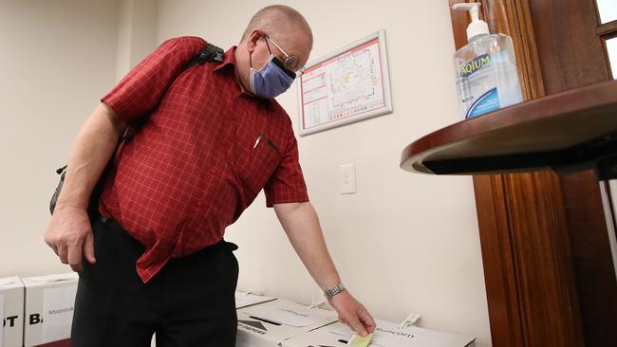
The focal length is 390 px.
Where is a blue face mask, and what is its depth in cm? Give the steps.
Position in the image: (271, 79)
Opposite edges: (251, 87), (290, 71)
Span in pixels = √((290 - 251)² + (87 - 71)²) = 42 px
Physical span ≈ 11.7 cm
Distance from the camera = focal length × physical span / span in pixels = 390 × 11.7 / 42 = 108.6 cm
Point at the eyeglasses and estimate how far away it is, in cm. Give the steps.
Position in the image: (288, 59)
Opposite edges: (264, 35), (301, 74)
Span in pixels = √((301 - 264)² + (74 - 35)²) = 54 px
Physical span ≈ 14.8 cm
Distance from the camera = focal length × physical span / span in pixels = 390 × 14.8 / 54 = 106.9 cm
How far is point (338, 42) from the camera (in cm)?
143.0
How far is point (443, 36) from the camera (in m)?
1.164
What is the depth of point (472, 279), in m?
1.074
